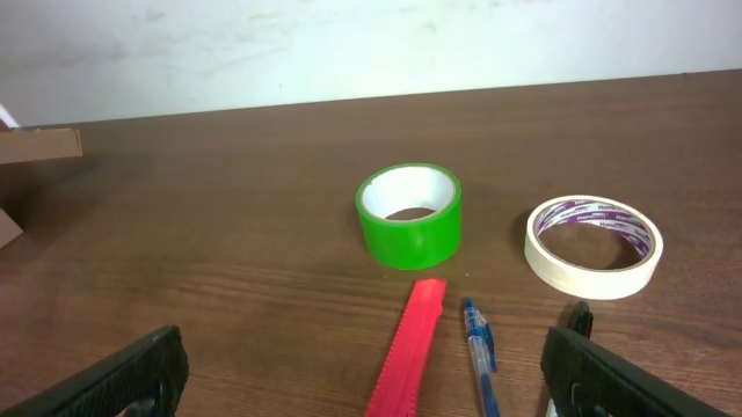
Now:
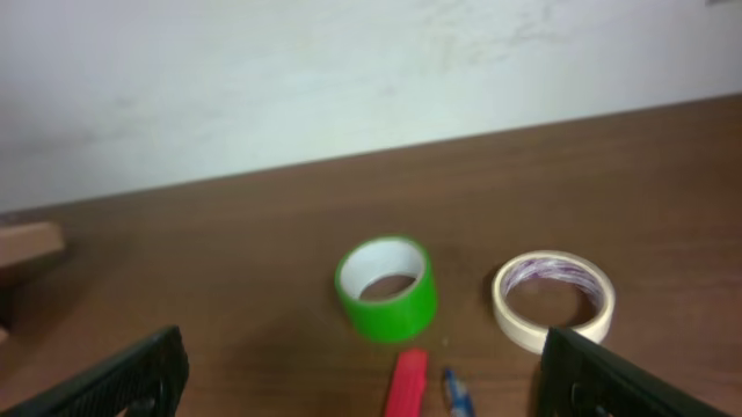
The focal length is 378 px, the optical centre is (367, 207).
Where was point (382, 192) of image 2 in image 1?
[410, 133]
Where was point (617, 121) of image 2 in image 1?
[676, 82]
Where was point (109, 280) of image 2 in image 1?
[122, 193]
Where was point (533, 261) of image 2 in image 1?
[574, 202]
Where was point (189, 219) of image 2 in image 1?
[208, 144]
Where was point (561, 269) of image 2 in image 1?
[604, 213]
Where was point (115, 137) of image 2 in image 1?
[140, 56]
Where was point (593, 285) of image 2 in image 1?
[638, 232]
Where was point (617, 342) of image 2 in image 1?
[660, 290]
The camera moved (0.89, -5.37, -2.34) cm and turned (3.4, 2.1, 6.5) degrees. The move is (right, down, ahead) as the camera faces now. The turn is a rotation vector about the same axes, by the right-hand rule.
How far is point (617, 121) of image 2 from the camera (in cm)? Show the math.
Match in image 1: (676, 82)
Lens distortion: small
Without the rotation = (676, 82) rotated by (-3.4, -2.1, -6.5) degrees = (634, 78)
Parallax in y = 78 − 121 = -43 px
Pixels from centre = 78 − 207 = -129 px
Depth = (focal length × move down − pixels from centre × move ahead) / parallax = (378 × (-5.37) − (-129) × (-2.34)) / (-43) = (-2029.86 − 301.86) / (-43) = -2331.72 / (-43) = 54.2 cm
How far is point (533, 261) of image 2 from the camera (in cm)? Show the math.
Match in image 1: (574, 202)
Lens distortion: small
Without the rotation = (574, 202) rotated by (-3.4, -2.1, -6.5) degrees = (556, 202)
Parallax in y = 202 − 261 = -59 px
Pixels from centre = 202 − 207 = -5 px
Depth = (focal length × move down − pixels from centre × move ahead) / parallax = (378 × (-5.37) − (-5) × (-2.34)) / (-59) = (-2029.86 − 11.7) / (-59) = -2041.56 / (-59) = 34.6 cm
